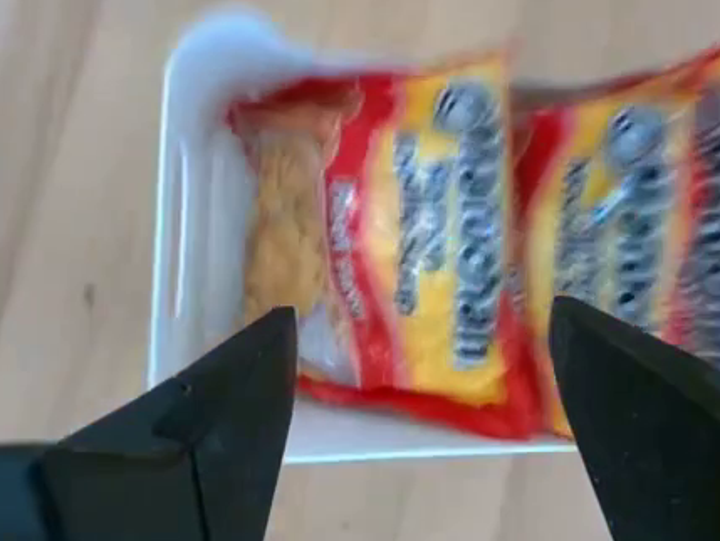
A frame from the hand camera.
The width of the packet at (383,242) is 10.4 cm.
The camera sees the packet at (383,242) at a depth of 19.0 cm.
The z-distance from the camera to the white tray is 24.1 cm.
